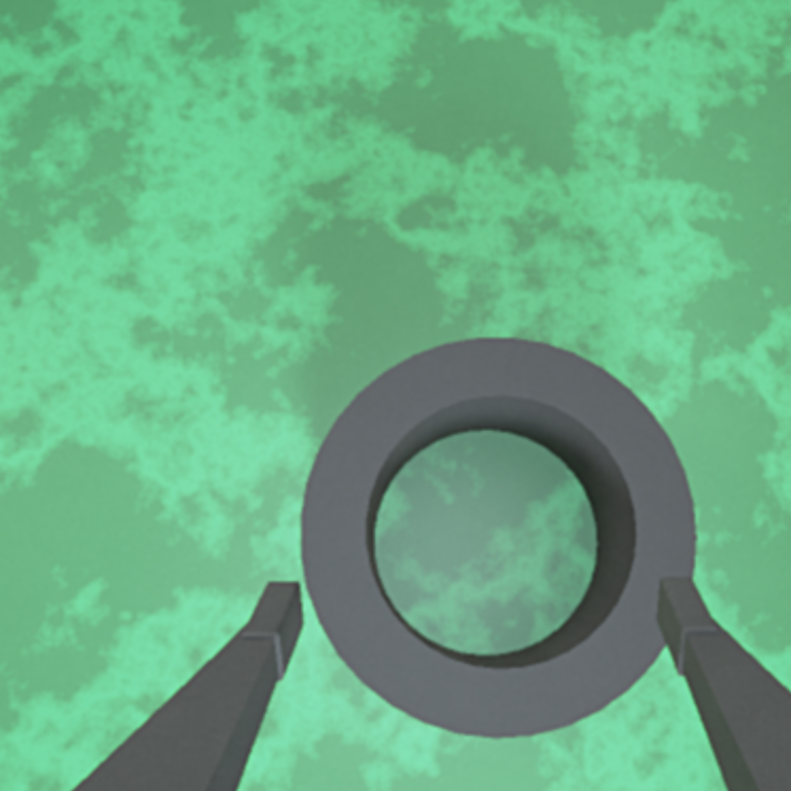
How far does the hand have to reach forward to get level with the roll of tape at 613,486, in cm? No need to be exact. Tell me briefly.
Something like 9 cm.

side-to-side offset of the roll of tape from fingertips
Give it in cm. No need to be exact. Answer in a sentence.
It's 4 cm to the right.

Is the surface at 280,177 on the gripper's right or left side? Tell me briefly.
Going by the photo, left.

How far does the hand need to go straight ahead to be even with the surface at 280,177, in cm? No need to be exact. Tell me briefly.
17 cm from the fingertips.

